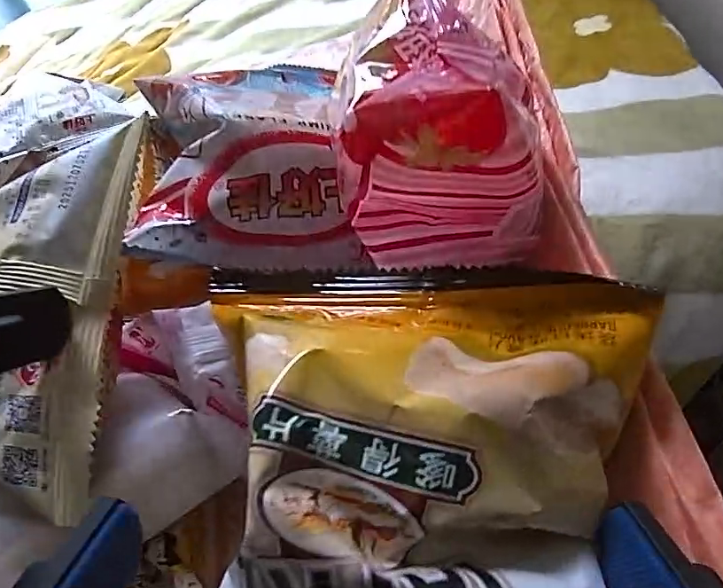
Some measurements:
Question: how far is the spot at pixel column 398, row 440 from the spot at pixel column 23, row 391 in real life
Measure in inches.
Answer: Around 3.7 inches, point to point.

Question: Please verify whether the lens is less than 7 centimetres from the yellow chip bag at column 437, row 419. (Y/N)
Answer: N

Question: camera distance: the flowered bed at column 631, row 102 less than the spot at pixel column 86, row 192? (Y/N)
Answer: N

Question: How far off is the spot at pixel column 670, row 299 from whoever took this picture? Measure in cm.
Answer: I'd say 43.8 centimetres.

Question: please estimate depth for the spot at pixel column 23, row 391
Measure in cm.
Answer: Maybe 11.7 centimetres.

